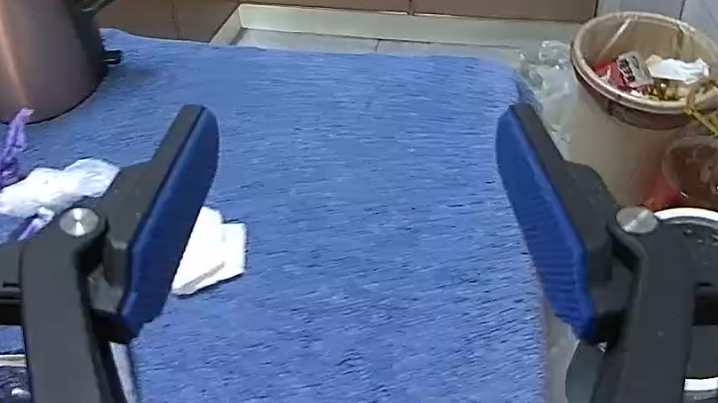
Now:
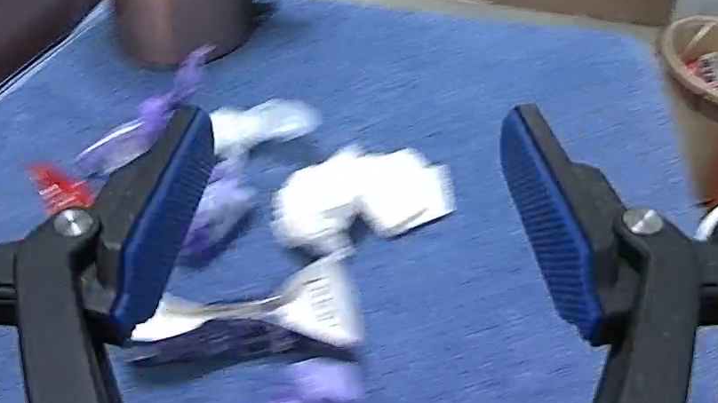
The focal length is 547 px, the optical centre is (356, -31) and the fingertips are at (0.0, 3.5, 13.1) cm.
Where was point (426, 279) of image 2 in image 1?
[217, 340]
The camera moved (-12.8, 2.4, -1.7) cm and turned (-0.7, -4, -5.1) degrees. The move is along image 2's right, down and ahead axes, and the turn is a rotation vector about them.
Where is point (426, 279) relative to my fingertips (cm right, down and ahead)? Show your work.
In image 1: (217, 340)
Lens distortion: too large to triangulate
Estimated depth ≈ 28.9 cm
Right of the camera ≈ 4.2 cm
Down from the camera ≈ 18.6 cm
From the fingertips = (right, down, depth) − fingertips = (4.2, 18.6, 28.9) − (0.0, 3.5, 13.1) = (4.2, 15.1, 15.8) cm
Between the fingers? no
